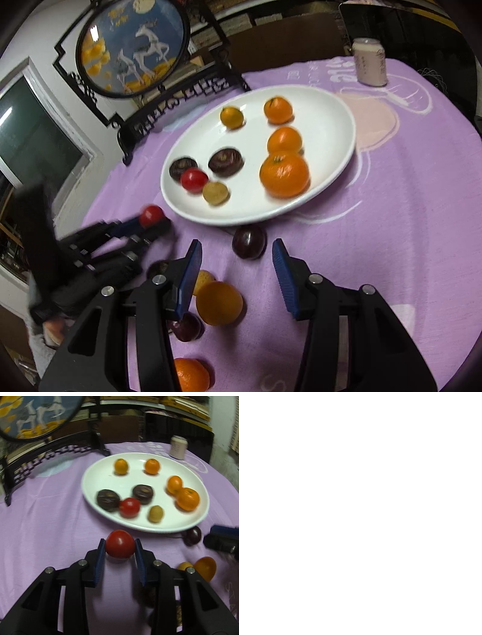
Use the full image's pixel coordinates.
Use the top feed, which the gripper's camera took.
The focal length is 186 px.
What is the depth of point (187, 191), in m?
0.216
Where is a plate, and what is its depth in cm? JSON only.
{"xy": [331, 120], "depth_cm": 19.4}
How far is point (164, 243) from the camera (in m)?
0.210
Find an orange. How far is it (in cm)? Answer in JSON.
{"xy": [218, 302], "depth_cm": 11.5}
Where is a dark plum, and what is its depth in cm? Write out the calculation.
Position in the image: (249, 242)
Edge pixels: (232, 243), (267, 243)
Size in the image = 267 - 232 = 35 px
Physical size ≈ 2.9 cm
Distance from the camera = focal length * physical size / size in the image = 186 * 2.9 / 35 = 15.4 cm
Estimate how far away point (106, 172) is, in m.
1.099
